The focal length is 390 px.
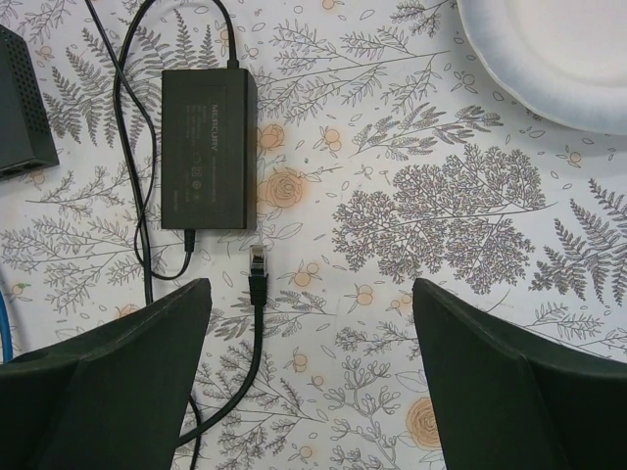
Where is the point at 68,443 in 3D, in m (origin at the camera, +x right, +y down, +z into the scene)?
(-0.042, 0.035, 0.065)

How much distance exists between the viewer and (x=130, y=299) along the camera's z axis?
0.289 metres

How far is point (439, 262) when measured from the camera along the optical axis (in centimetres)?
27.8

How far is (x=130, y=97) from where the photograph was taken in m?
0.286

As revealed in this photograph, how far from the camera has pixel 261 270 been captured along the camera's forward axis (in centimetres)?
27.1

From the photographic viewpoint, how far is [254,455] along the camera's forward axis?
286 mm

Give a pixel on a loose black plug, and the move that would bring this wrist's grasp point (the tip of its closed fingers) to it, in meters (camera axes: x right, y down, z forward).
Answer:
(257, 269), offset (-0.038, 0.002, 0.121)

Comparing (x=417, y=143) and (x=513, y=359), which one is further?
(x=417, y=143)

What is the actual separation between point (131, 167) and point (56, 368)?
24.9 centimetres

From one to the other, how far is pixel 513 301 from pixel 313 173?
172 mm

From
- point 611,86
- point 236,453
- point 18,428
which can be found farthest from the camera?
point 236,453

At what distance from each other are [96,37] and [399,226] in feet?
0.878

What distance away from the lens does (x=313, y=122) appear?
28.0cm

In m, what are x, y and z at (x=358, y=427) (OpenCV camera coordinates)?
(0.033, 0.139, 0.283)

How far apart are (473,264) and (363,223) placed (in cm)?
8.5

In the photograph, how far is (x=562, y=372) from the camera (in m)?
0.061

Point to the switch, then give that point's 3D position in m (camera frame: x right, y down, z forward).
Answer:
[22,113], at (-0.203, -0.088, 0.265)

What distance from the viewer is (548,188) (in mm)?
273

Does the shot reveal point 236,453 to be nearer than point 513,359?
No
